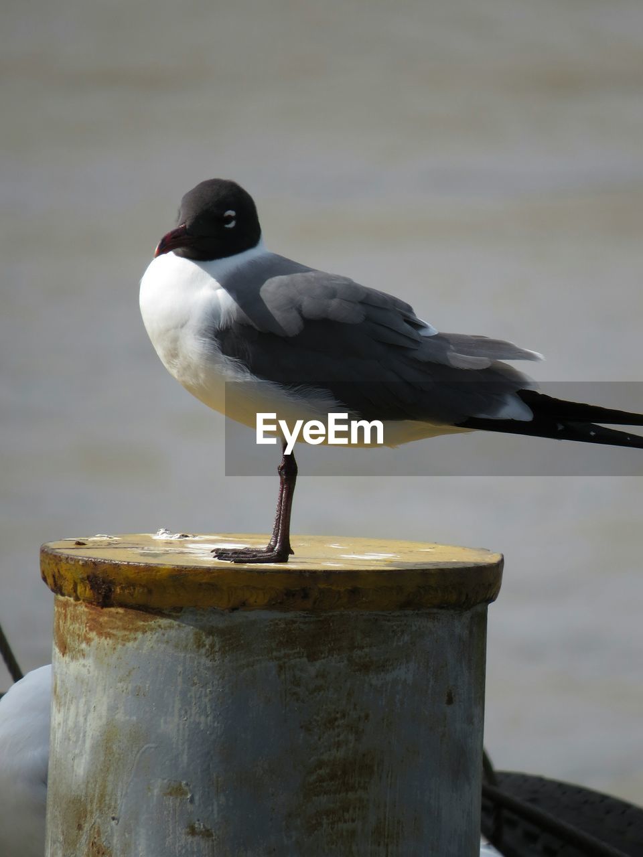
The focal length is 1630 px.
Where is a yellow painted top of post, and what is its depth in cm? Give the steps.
Pixel: (270, 584)
Edges: (40, 568), (499, 578)
Span in pixels = sqrt((499 - 40)**2 + (578 - 568)**2) = 459 px
Physical span ~ 25.0 cm
Distance from the camera = focal length * physical span / span in pixels = 1630 * 25.0 / 459 = 88.8 cm
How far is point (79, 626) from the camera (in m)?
0.910
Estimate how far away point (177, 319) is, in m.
0.951
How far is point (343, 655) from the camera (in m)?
0.875
